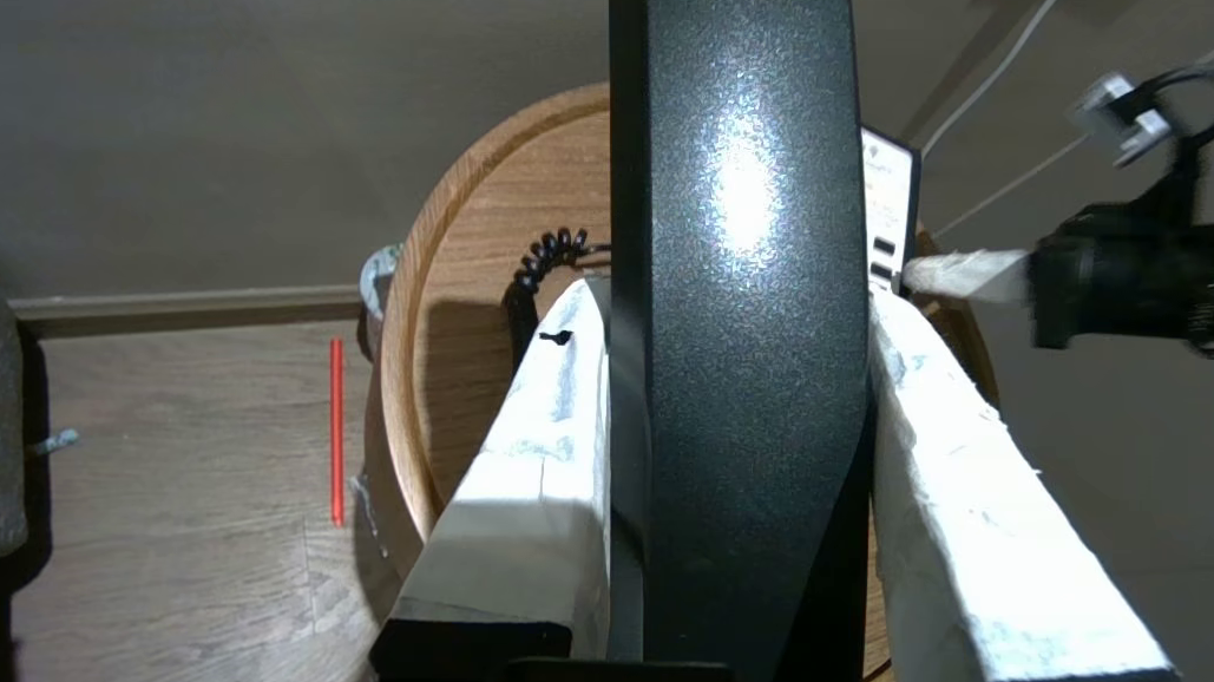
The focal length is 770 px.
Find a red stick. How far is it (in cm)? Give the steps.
Pixel: (336, 345)
Edges: (337, 338), (337, 526)
Apparent span = 526 - 338 = 188 px
Real span: about 24.1 cm
Depth = focal length * real span / apparent span = 770 * 24.1 / 188 = 98.7 cm
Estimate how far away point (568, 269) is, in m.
0.435
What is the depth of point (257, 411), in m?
0.897
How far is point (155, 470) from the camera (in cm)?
84.0
